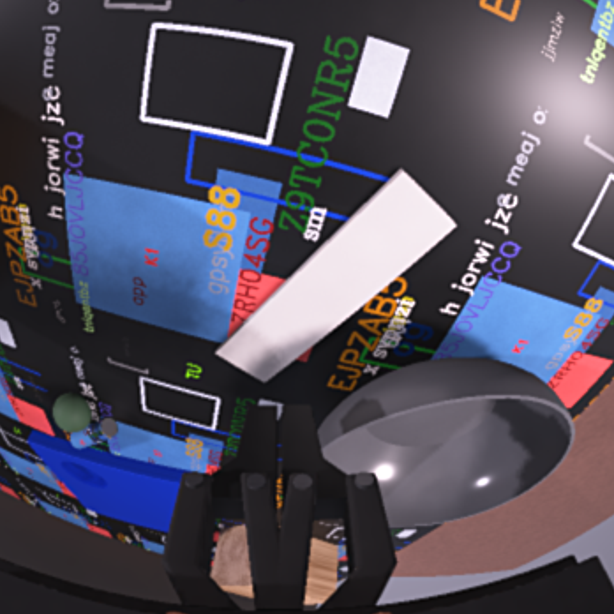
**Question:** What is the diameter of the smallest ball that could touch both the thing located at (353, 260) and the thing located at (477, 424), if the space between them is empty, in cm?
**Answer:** 2.6cm

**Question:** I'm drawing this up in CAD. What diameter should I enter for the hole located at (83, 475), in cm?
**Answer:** 4.6cm

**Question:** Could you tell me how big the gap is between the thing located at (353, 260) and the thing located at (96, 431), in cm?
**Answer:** 11.4cm

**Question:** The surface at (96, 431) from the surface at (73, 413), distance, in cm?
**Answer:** 2.7cm

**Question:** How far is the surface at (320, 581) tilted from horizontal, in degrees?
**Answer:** 90 deg

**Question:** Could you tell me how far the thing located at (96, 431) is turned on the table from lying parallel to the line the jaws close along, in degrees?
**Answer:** 38 deg

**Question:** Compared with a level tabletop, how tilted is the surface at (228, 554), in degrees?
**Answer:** 90 deg

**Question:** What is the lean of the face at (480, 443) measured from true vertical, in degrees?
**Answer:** 51 deg

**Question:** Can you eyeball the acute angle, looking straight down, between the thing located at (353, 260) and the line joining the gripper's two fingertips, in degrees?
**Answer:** 52 deg

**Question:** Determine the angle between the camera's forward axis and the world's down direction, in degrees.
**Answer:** 39 deg

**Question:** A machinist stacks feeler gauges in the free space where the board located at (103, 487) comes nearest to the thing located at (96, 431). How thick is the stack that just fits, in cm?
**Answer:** 1.8cm

